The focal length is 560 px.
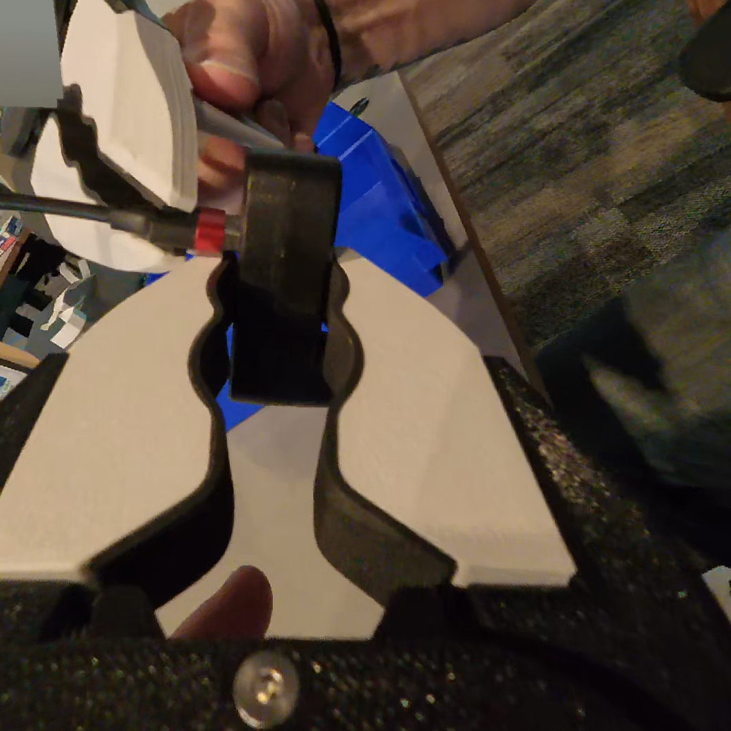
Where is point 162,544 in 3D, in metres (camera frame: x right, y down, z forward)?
(-0.025, 0.021, 0.067)

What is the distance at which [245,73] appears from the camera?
160 millimetres

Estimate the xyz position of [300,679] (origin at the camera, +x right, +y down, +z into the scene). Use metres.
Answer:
(-0.007, 0.028, 0.053)

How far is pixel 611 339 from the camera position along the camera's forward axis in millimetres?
526

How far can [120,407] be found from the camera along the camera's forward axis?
3.12 inches

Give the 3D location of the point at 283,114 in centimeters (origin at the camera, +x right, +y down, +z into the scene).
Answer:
(-3.4, -10.1, 21.1)

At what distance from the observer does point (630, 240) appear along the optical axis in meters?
1.317

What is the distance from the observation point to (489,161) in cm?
173.3

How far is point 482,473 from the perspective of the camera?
0.079 metres

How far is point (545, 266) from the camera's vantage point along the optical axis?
4.664 ft

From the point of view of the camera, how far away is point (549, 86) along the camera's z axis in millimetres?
1724

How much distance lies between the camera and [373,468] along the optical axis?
3.04 inches
